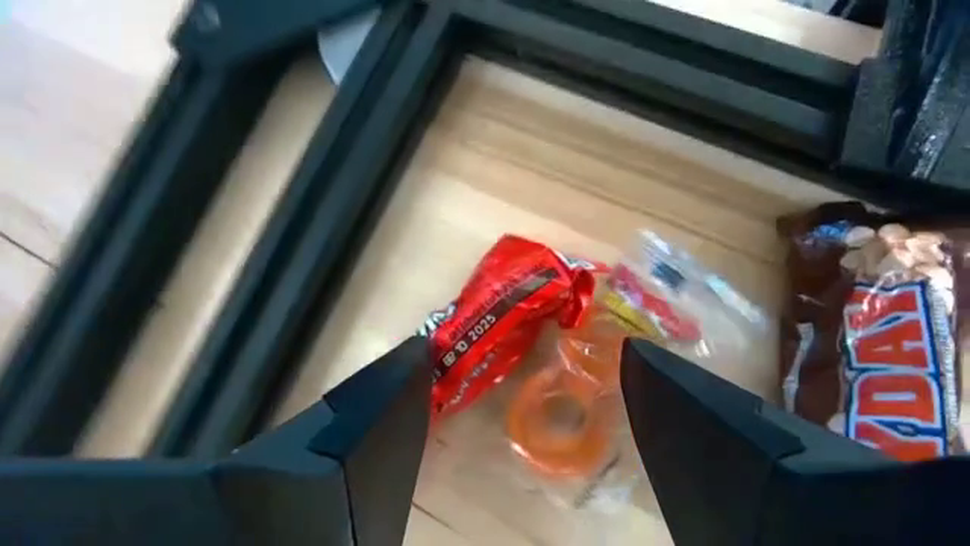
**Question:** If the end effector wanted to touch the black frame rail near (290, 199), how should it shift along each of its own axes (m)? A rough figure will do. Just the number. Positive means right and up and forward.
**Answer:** -0.06, 0.03, 0.03

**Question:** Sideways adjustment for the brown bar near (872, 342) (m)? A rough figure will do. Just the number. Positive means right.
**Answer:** 0.07

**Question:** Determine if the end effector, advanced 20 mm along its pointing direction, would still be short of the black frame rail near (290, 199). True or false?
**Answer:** True.

